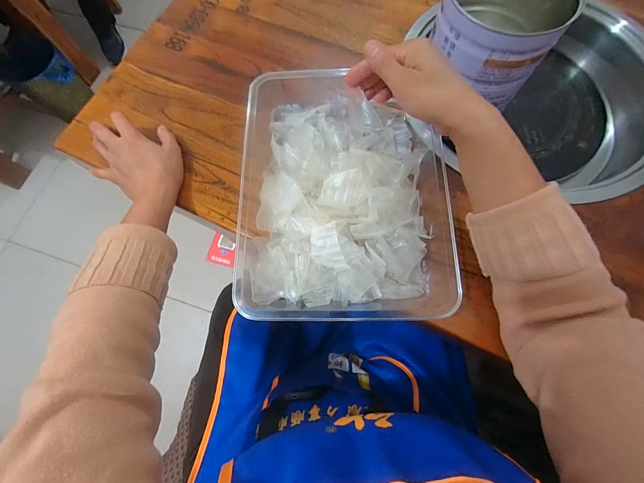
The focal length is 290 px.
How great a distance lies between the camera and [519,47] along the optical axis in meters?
0.30

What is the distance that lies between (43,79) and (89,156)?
4.208 ft

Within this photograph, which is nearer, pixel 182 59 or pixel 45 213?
pixel 182 59

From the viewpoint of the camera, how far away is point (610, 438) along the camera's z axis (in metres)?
0.19

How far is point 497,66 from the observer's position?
0.33m

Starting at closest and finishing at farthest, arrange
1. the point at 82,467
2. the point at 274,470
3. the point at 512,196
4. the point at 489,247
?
the point at 82,467 < the point at 274,470 < the point at 512,196 < the point at 489,247

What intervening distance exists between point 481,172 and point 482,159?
0.01 m

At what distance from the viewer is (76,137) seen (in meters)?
0.43

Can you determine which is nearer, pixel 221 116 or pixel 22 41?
pixel 221 116

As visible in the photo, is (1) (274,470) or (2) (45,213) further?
(2) (45,213)

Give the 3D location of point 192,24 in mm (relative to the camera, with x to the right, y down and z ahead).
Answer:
(-215, -362, 481)

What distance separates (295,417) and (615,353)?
0.34 m

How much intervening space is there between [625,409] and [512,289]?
116mm

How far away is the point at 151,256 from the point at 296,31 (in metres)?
0.42

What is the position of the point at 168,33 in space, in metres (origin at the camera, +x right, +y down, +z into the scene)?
(-0.253, -0.342, 0.475)

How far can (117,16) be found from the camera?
5.281 ft

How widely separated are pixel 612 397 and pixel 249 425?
0.38 metres

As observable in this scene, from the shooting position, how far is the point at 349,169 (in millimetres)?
319

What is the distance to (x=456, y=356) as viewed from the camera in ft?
1.67

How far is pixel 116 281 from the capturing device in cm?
25.9

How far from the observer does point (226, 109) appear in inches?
16.88

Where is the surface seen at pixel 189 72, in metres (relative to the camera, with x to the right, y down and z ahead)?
(-0.207, -0.265, 0.452)

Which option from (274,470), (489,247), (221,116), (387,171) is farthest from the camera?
(221,116)
